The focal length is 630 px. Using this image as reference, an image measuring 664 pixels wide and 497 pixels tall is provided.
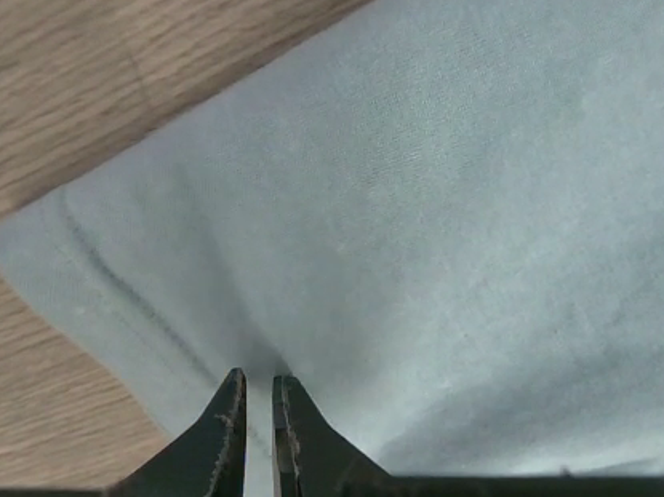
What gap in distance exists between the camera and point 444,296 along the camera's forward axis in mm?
145

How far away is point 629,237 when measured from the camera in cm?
13.8

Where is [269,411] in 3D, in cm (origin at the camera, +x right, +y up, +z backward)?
(-1.6, -4.2, -15.9)

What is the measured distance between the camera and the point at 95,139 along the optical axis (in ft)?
0.46

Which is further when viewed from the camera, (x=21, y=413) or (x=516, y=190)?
(x=21, y=413)

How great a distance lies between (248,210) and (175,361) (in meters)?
0.05

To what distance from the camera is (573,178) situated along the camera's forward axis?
135 mm

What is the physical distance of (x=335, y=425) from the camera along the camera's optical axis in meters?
0.16

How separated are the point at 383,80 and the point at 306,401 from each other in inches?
2.58

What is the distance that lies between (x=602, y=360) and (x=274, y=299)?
76 mm

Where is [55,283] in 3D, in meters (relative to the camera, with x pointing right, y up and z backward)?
(-0.068, -0.009, -0.150)

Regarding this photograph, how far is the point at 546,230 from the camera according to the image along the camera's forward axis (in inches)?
5.47

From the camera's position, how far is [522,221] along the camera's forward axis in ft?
0.45

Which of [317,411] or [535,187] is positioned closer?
[317,411]

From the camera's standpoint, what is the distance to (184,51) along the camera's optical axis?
0.13 meters

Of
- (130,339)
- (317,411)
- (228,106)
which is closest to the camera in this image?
(317,411)

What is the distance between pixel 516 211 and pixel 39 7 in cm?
10.9

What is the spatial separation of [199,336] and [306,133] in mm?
57

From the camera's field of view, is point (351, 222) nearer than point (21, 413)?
Yes

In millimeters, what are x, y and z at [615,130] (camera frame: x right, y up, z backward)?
(56, 23, -131)

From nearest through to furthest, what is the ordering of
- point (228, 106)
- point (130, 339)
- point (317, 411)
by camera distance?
point (317, 411) < point (228, 106) < point (130, 339)

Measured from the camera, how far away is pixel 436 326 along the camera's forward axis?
0.15 meters
